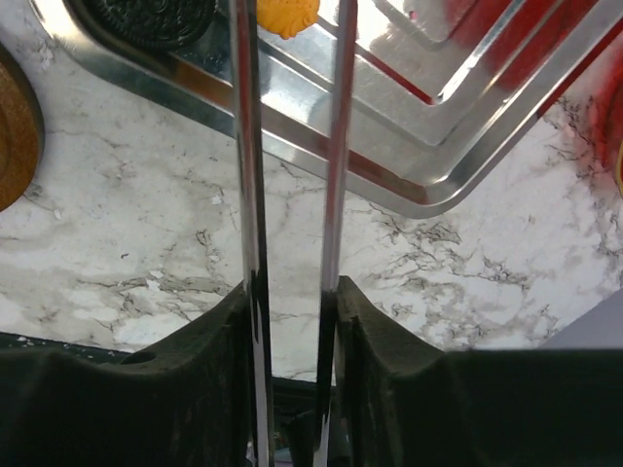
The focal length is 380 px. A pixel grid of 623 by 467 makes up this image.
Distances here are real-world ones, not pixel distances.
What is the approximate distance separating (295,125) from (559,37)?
0.160m

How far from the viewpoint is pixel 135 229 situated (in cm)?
22.1

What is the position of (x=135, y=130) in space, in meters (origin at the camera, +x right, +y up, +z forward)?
(-0.086, 0.051, 0.185)

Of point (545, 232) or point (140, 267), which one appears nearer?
point (140, 267)

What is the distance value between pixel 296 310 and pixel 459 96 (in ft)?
0.639

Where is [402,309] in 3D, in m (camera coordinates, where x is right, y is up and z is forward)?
(0.082, -0.069, 0.354)

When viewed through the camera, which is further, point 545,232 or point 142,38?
point 545,232

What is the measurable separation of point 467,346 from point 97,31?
17.73 inches

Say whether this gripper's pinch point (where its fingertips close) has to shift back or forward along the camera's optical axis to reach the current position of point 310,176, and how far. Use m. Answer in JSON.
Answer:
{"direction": "forward", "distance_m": 0.083}

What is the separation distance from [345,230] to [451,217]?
3.41 inches

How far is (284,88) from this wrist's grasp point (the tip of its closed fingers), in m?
0.102

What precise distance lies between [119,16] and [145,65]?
20mm

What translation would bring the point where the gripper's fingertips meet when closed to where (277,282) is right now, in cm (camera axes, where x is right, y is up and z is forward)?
(-1.9, -1.7, 13.4)

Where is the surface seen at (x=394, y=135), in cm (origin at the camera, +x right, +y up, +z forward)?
(4.9, 5.9, 22.8)

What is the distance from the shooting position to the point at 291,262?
0.273m

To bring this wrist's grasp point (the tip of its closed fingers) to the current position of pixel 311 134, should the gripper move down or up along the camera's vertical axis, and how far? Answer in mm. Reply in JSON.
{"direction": "up", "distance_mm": 74}

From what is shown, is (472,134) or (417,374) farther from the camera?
(472,134)

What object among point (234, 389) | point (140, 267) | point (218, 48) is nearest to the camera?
point (234, 389)

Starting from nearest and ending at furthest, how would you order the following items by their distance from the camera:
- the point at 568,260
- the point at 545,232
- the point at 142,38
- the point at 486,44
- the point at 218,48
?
the point at 142,38
the point at 218,48
the point at 486,44
the point at 545,232
the point at 568,260

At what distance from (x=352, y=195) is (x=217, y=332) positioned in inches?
6.88

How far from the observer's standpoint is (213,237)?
0.240 meters

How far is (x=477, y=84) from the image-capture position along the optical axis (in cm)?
22.1

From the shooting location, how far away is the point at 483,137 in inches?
9.75

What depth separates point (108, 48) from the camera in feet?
0.497

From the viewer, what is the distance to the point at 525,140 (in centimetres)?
26.1

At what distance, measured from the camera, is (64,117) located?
17.2 centimetres

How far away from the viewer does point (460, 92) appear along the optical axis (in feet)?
0.728
